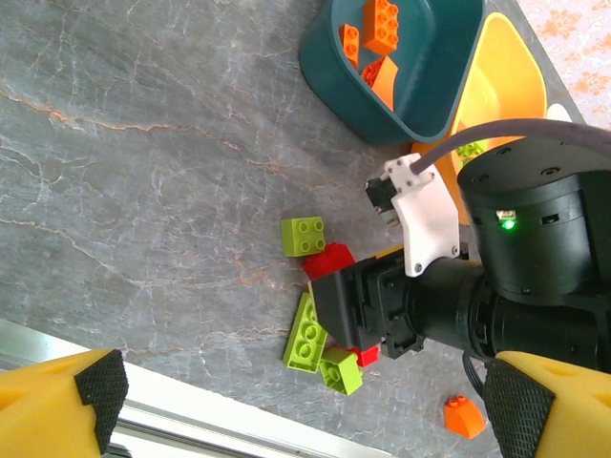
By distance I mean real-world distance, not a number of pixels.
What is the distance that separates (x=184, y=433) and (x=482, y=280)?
0.234 meters

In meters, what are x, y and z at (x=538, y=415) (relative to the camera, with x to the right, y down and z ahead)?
(0.047, 0.037, 0.074)

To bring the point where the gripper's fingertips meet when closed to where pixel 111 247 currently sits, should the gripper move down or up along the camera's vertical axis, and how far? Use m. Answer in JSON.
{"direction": "up", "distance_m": 0.023}

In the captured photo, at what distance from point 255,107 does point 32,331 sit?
0.746ft

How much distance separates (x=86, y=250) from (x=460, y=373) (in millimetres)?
441

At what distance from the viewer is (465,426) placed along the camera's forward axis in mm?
423

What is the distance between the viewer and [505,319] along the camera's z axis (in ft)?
0.634

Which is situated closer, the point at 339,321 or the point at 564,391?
the point at 564,391

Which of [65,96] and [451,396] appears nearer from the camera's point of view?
[65,96]

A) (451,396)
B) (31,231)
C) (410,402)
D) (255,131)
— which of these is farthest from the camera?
(451,396)

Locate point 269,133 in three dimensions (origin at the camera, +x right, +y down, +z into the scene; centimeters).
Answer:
(-2.7, -8.4, 32.6)

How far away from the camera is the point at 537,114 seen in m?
0.507

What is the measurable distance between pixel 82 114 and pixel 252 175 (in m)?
0.128

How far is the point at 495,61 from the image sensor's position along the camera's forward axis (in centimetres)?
49.7

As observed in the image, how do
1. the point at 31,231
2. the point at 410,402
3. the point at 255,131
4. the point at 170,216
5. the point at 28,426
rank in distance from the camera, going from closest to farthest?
the point at 28,426
the point at 31,231
the point at 170,216
the point at 255,131
the point at 410,402

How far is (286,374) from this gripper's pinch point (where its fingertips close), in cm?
24.8

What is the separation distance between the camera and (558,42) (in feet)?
2.116

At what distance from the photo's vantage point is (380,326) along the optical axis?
0.781 feet

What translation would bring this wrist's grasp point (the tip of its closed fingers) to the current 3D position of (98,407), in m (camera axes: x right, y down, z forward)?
(-0.046, 0.005, -0.011)

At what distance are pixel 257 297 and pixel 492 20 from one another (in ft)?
1.378

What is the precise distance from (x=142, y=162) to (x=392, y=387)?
0.328 metres

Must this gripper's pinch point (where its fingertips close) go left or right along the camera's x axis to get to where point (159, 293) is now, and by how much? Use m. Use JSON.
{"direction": "left", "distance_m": 0.102}

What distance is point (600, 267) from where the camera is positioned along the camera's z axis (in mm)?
150

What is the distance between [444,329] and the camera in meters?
0.223

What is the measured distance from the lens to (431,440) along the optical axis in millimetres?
428

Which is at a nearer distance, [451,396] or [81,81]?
[81,81]

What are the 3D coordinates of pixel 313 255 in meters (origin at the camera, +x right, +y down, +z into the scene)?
(0.011, 0.022, 0.330)
